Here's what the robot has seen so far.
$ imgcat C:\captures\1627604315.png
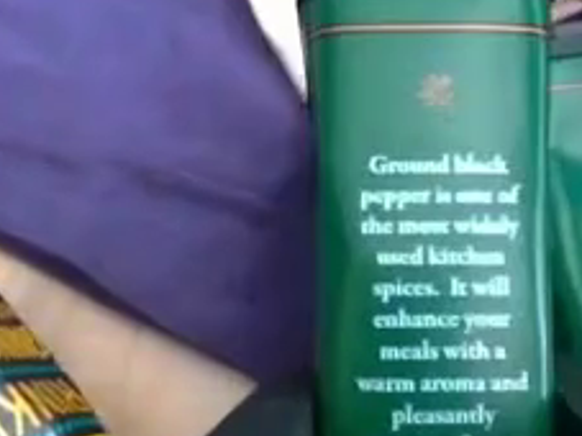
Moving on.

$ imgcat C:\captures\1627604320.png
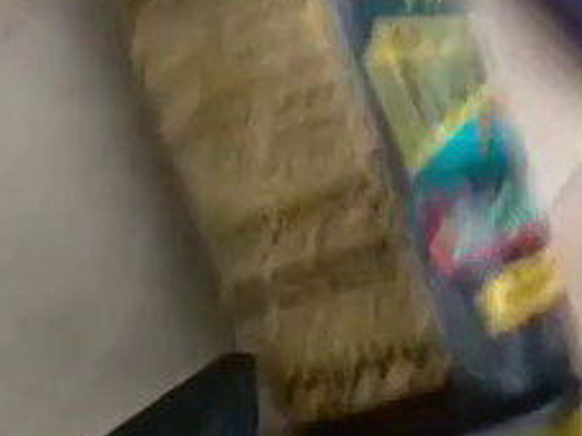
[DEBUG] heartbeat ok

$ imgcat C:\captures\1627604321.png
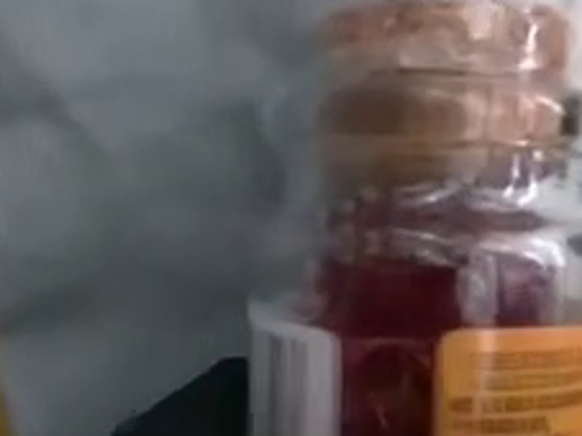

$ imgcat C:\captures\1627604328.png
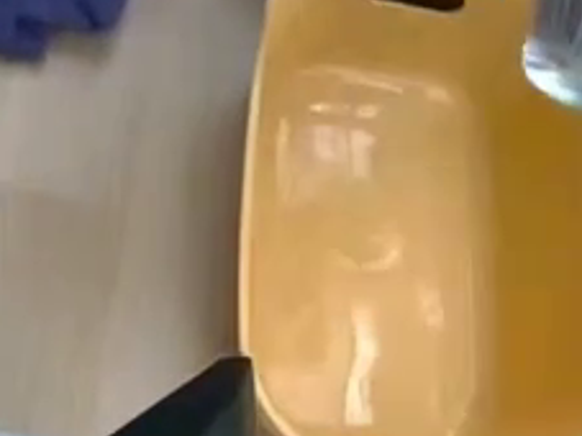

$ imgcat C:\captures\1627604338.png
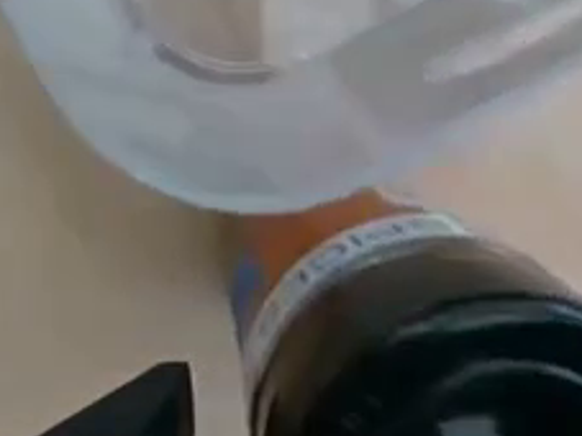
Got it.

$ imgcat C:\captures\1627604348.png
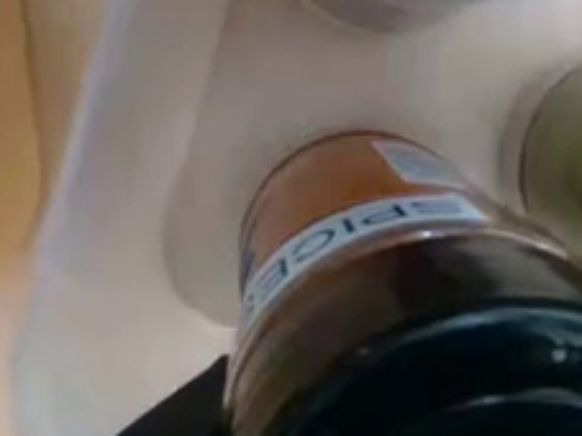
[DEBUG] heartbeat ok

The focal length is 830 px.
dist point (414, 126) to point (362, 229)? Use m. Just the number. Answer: 0.086
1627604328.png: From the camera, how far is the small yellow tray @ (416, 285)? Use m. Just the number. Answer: 0.281
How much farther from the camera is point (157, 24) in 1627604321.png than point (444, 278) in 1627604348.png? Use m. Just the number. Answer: 0.029
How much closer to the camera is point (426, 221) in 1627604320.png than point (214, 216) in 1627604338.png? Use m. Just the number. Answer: 0.070
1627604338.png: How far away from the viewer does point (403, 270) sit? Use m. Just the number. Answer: 0.089
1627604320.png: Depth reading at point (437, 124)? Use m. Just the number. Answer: 0.106
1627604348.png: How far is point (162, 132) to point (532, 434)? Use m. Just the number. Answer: 0.125
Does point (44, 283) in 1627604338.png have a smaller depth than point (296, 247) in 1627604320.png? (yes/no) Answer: No.
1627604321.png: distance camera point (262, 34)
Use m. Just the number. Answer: 0.103
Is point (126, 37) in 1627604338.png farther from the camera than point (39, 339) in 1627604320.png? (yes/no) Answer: Yes.
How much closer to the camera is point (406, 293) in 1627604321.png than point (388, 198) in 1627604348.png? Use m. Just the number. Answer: 0.023
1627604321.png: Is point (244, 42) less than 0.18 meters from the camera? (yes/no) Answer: Yes.
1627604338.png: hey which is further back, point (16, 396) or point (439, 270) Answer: point (16, 396)
